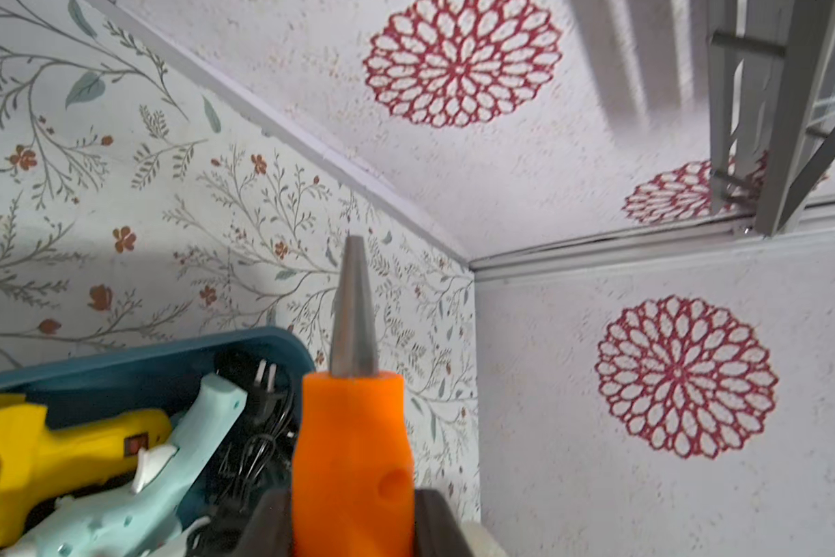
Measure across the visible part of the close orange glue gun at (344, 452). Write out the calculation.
Real size ≈ 2.1 cm
Edge pixels: (295, 452), (412, 452)
Apparent size = 412 - 295 = 117 px
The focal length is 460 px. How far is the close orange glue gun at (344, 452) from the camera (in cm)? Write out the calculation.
Distance from the camera = focal length · real size / apparent size = 460 · 2.1 / 117 = 8.3 cm
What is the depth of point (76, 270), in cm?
27.4
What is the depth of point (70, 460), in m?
0.236
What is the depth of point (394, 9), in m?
0.349
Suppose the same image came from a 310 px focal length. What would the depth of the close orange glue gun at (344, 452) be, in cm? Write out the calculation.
Distance from the camera = focal length · real size / apparent size = 310 · 2.1 / 117 = 5.6 cm
